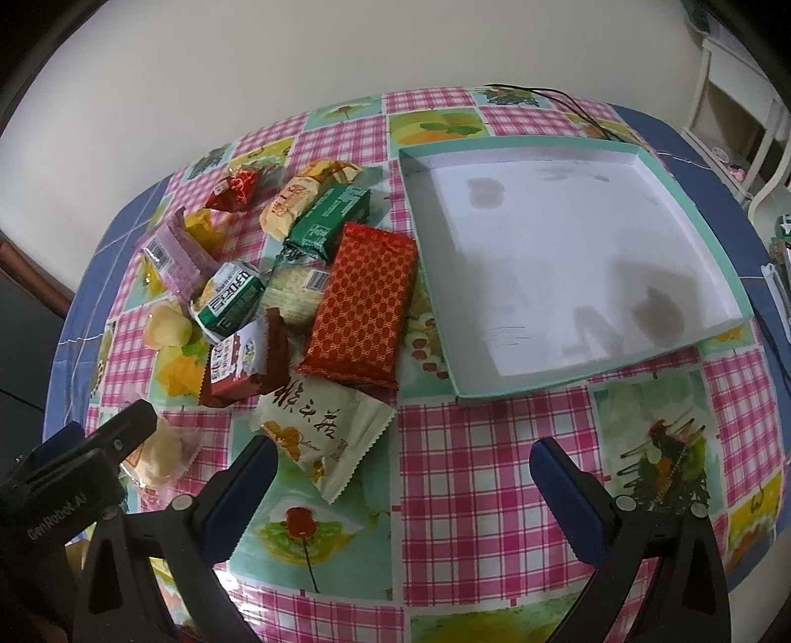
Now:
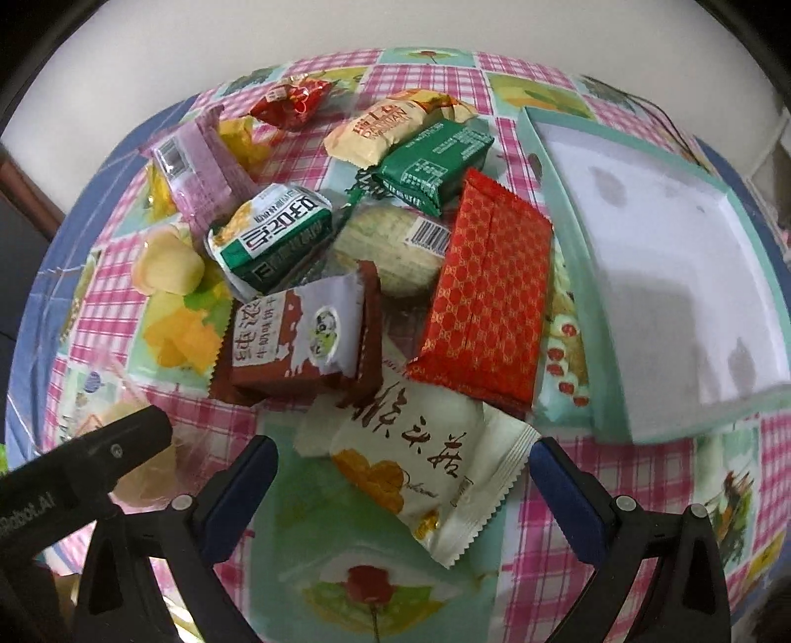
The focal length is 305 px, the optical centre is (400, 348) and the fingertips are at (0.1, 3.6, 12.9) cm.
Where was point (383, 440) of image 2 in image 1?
[288, 414]
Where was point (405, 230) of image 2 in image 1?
[302, 281]
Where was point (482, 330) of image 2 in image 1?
[345, 336]
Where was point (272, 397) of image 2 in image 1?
[238, 401]
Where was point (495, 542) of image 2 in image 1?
[384, 488]
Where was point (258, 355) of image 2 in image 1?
[222, 373]
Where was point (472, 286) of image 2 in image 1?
[339, 309]
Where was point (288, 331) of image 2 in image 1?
[234, 356]
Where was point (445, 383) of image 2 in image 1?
[323, 374]
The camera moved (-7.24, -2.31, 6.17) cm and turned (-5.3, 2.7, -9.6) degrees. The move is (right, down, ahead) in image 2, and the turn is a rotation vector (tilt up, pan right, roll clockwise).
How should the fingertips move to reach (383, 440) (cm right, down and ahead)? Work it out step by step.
Match in image 1: (288, 414)
Lens distortion: too large to triangulate
Estimated depth: about 10.9 cm
Right of the camera = (x - centre x) * depth / focal length = (383 - 400) * 10.9 / 305 = -0.6 cm
Down from the camera = (y - centre y) * depth / focal length = (440 - 348) * 10.9 / 305 = 3.3 cm
From the fingertips = (right, down, depth) - fingertips = (-0.6, 3.3, 10.9) - (0.1, 3.6, 12.9) = (-0.7, -0.3, -2.0) cm
Between the fingers? yes
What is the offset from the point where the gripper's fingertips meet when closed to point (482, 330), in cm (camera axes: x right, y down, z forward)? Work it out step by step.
Match in image 1: (345, 336)
Lens distortion: small
With the camera's turn undone = (345, 336) rotated by (5.3, -2.7, 9.6) degrees = (335, 297)
Disparity in x = 335 - 482 = -147 px
Pixels from centre = 335 - 400 = -65 px
Depth = (focal length * move right - pixels from centre * move ahead) / disparity = (305 * (-7.24) - (-65) * 6.17) / (-147) = (-2208.2 - (-401.05)) / (-147) = -1807.15 / (-147) = 12.3 cm
Right of the camera = (x - centre x) * depth / focal length = (482 - 400) * 12.3 / 305 = 3.3 cm
Down from the camera = (y - centre y) * depth / focal length = (330 - 348) * 12.3 / 305 = -0.7 cm
From the fingertips = (right, down, depth) - fingertips = (3.3, -0.7, 12.3) - (0.1, 3.6, 12.9) = (3.2, -4.3, -0.6) cm
Between the fingers? no
